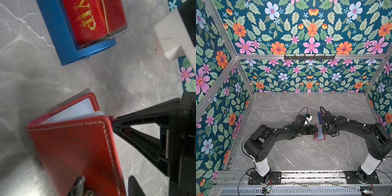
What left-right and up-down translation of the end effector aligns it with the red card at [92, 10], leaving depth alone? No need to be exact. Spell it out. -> one centimetre to the left and ten centimetres up
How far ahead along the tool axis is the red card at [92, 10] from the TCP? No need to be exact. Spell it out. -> nine centimetres
